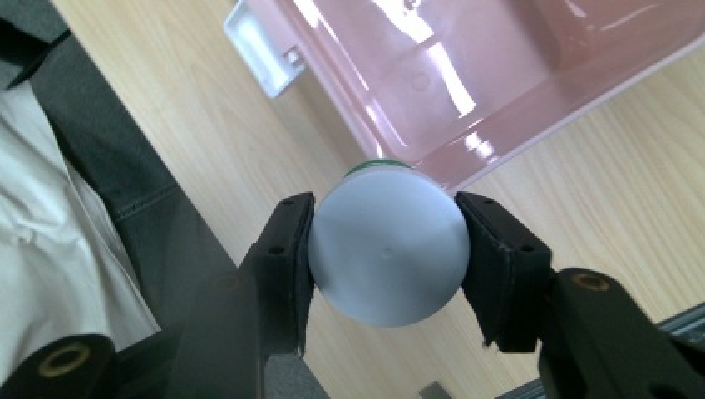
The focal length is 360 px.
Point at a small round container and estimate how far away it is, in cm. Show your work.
Pixel: (388, 236)
Opposite edges: (332, 191), (443, 303)
Span in pixels = √((443 − 332)² + (303 − 191)²) = 158 px
Physical span ≈ 3.8 cm
Depth = focal length × physical span ÷ span in pixels = 360 × 3.8 ÷ 158 = 8.7 cm
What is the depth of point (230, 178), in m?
0.30
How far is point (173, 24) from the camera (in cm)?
28.6
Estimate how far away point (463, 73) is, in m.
0.27
